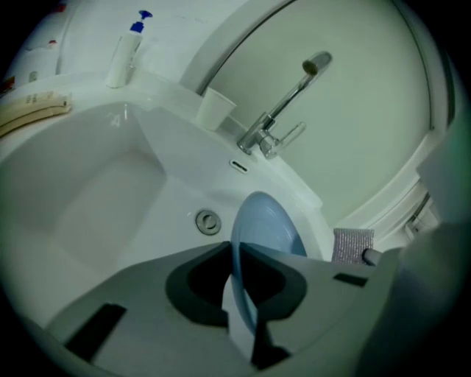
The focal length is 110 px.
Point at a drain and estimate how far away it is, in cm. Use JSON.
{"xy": [207, 220], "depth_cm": 25.9}
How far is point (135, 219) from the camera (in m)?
0.156
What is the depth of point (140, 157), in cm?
19.9
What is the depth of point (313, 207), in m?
0.472
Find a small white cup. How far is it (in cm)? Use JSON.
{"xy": [215, 109], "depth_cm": 19.0}
